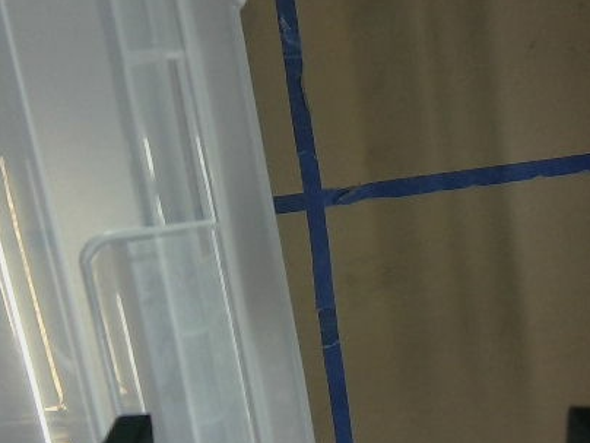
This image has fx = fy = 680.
What depth would a depth sensor at the camera report for the spot at pixel (433, 211)?
[a] 368mm
[b] 199mm
[c] 108mm
Answer: a
Let me know the depth of the spot at pixel (549, 18).
[a] 208mm
[b] 939mm
[c] 569mm
[d] 344mm
Answer: d
What depth would a depth sensor at the camera report for the spot at pixel (376, 230)?
[a] 779mm
[b] 370mm
[c] 176mm
[d] 1641mm
Answer: b
Give me the depth of the spot at pixel (341, 313).
[a] 382mm
[b] 174mm
[c] 835mm
[d] 80mm
Answer: a
depth from camera for the spot at pixel (462, 148)
[a] 360mm
[b] 185mm
[c] 95mm
Answer: a
Can you estimate how far the spot at pixel (446, 408) is from the spot at pixel (341, 313)?
[a] 85mm
[b] 178mm
Answer: a
